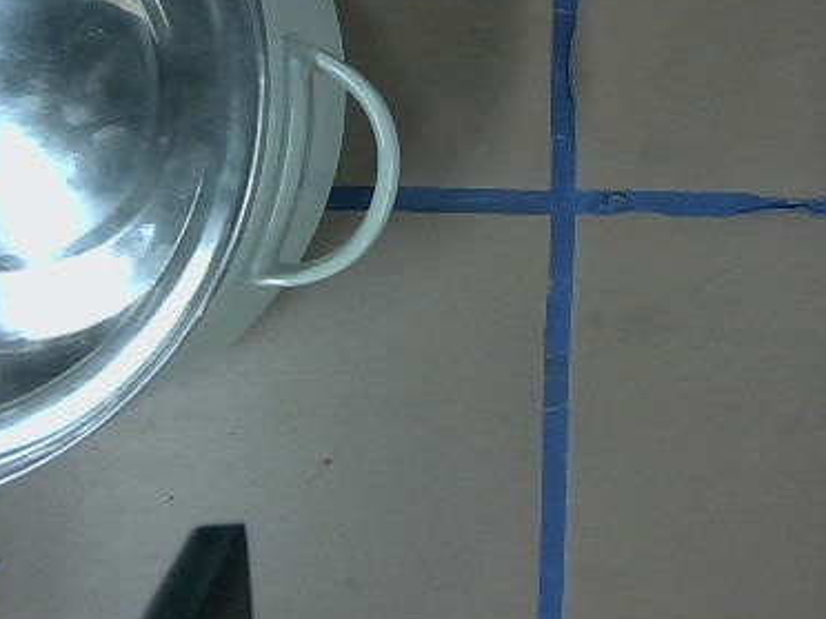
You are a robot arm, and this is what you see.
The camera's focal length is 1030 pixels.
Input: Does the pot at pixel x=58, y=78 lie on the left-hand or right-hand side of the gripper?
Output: left
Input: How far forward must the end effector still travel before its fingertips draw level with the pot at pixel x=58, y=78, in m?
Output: 0.206m
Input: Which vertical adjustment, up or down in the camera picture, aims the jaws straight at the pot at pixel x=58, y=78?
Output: up
